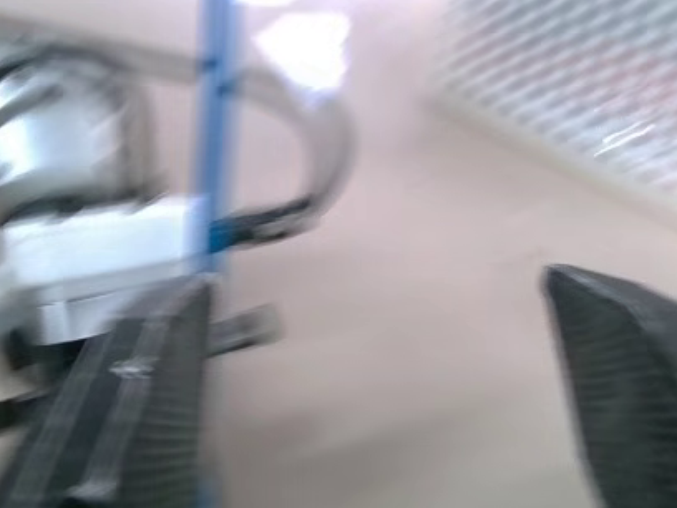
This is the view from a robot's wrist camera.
Input: checking depth order, the point at 659,397 or the point at 634,140 nearer the camera? Answer in a sentence.
Output: That's the point at 659,397.
Input: Straight-line distance, the point at 614,495 to the point at 586,27? Tell me briefly.
Output: Roughly 37.9 centimetres.
Input: Estimate the true distance between the point at 576,158 and the point at 634,140. Tell me briefly.
Output: Estimated: 4.2 centimetres.
